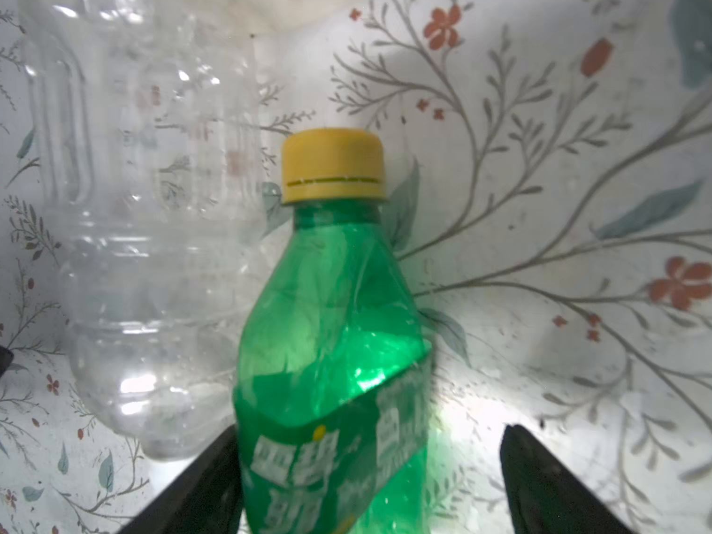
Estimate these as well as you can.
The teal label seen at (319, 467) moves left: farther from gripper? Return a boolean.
true

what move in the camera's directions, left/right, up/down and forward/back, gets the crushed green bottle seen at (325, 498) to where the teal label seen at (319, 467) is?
0.1 centimeters left, then 0.8 centimeters up, then 0.2 centimeters back

